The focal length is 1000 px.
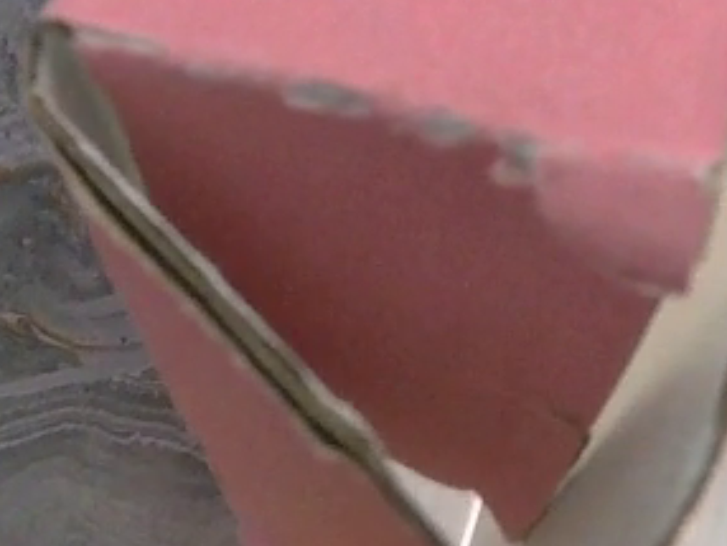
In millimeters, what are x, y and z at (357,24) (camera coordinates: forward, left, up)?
(44, 0, 11)

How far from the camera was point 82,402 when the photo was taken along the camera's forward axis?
0.156m

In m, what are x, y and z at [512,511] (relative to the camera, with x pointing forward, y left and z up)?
(0.076, -0.011, -0.018)

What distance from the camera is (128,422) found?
0.157 meters

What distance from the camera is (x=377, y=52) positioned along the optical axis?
4.3 centimetres

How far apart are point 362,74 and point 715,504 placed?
0.518ft

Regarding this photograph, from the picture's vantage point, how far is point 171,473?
15.6 cm

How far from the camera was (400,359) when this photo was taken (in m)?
0.061

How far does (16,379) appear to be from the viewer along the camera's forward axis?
0.507 ft

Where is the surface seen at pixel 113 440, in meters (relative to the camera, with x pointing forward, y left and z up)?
(0.155, 0.039, -0.026)

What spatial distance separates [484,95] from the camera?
0.042 m

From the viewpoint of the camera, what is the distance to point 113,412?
157 mm

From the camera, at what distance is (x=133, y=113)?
0.153 ft
